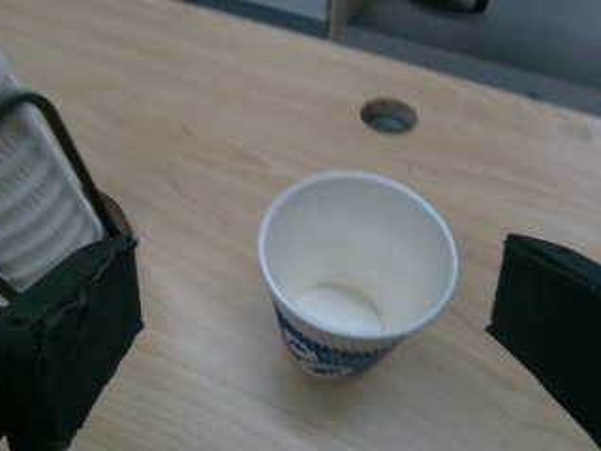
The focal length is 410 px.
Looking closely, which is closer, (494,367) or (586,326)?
(586,326)

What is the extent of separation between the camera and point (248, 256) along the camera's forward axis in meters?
0.266

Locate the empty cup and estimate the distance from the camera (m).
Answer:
(355, 273), 0.239 m

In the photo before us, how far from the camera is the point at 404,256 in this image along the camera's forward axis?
0.202 metres

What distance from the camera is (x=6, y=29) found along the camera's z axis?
16.84 inches

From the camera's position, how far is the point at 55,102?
354 mm

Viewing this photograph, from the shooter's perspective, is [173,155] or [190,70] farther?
[190,70]

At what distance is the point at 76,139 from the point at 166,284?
6.48 inches

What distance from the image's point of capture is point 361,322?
241 millimetres

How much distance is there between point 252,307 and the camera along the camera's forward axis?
0.801 feet

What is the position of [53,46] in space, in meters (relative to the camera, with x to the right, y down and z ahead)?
(-0.258, -0.187, 0.410)

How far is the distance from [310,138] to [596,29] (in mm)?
1867

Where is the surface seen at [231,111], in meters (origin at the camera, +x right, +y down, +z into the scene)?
(-0.060, -0.099, 0.353)

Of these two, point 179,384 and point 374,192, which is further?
point 179,384

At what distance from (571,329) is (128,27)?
0.493 metres

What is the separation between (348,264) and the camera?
0.768ft

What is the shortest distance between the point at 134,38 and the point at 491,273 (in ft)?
1.334

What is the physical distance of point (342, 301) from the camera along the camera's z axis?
24.9 cm
